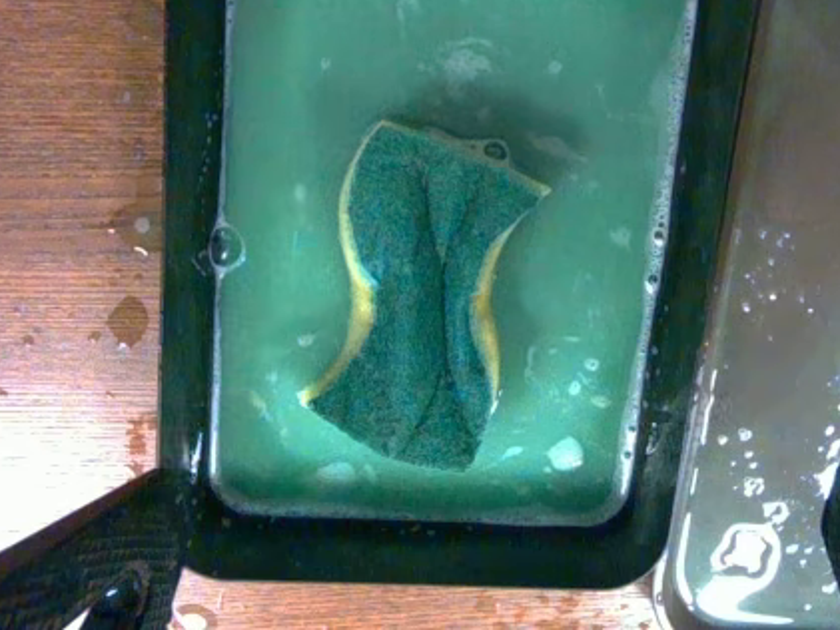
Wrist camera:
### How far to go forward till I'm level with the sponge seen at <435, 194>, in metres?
0.147 m

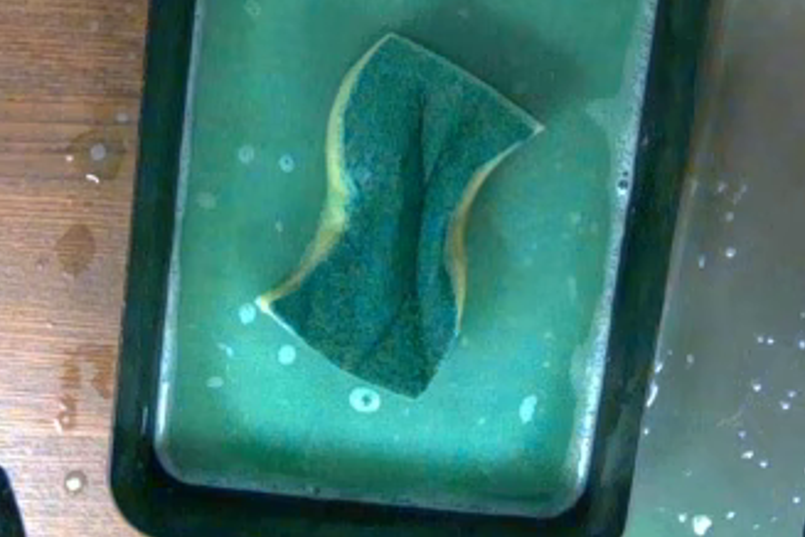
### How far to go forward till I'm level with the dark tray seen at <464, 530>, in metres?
0.163 m

